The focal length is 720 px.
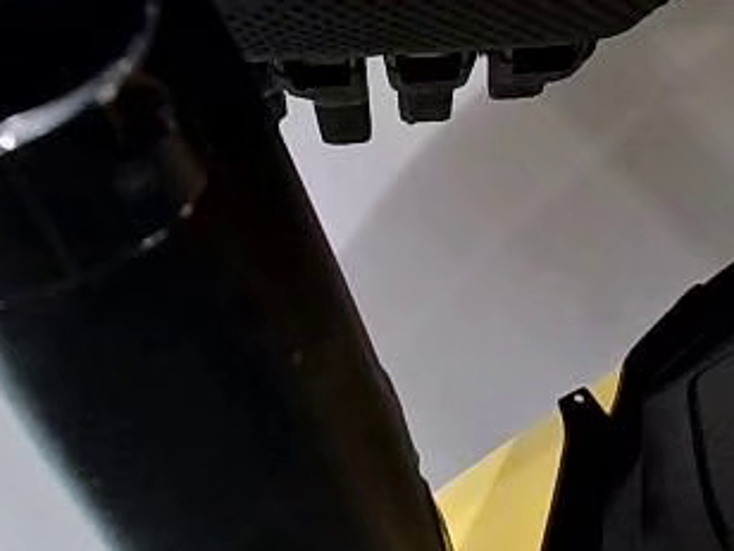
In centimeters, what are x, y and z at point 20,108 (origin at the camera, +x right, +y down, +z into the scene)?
(-2.5, -1.2, 5.2)

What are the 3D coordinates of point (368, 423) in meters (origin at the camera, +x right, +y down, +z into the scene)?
(0.000, 0.014, 0.066)

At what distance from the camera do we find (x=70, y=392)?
5.5cm

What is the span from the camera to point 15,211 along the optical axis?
0.049m

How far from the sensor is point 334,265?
0.215ft

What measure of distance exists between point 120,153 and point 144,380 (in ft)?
0.058

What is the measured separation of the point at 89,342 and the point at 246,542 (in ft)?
0.079

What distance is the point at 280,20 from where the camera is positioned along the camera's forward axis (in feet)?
0.221

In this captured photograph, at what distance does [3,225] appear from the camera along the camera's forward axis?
0.162 feet

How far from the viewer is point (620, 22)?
0.225 feet

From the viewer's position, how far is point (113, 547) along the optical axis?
2.54 inches

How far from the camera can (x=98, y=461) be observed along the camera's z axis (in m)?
0.058

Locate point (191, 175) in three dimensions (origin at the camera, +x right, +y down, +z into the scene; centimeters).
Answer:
(-1.2, -0.7, 5.1)

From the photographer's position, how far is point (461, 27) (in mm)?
69
